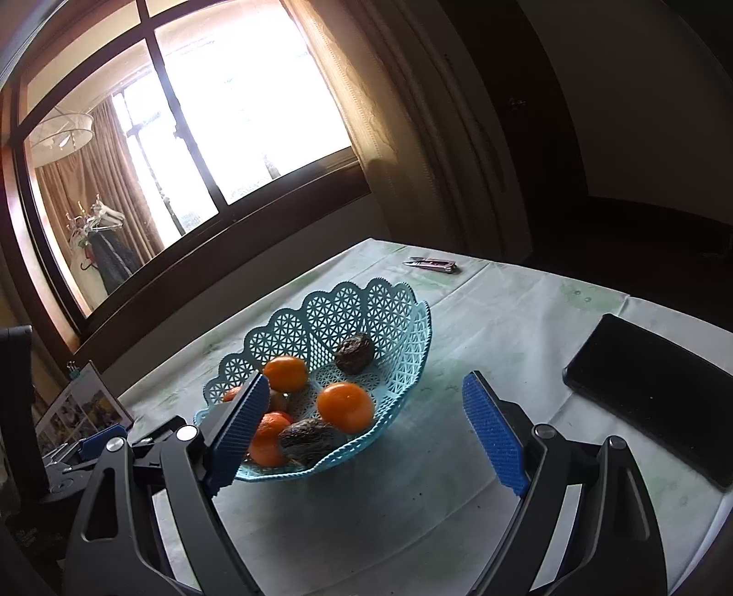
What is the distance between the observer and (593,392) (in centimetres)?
12.3

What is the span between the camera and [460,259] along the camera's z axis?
1.166 feet

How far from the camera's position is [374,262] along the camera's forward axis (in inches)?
18.59

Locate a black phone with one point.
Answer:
(651,394)

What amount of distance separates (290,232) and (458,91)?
72.5 cm

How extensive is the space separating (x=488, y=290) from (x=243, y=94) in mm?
966

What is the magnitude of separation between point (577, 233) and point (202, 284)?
6.334 feet

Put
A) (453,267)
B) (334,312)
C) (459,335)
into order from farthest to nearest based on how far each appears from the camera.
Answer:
(453,267)
(334,312)
(459,335)

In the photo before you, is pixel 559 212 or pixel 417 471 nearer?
pixel 417 471

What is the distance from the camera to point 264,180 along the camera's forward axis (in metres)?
0.82

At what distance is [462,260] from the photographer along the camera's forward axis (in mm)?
350

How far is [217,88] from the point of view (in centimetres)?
64.9

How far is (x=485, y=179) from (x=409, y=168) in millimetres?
299

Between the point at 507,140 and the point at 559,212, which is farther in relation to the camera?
the point at 559,212

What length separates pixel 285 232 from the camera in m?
0.78

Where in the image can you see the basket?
(367, 307)

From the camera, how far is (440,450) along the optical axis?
0.15 meters

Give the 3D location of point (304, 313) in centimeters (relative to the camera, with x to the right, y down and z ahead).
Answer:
(-6.4, 1.4, 30.7)

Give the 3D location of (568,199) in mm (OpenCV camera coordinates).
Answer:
(1366, -677, 1415)
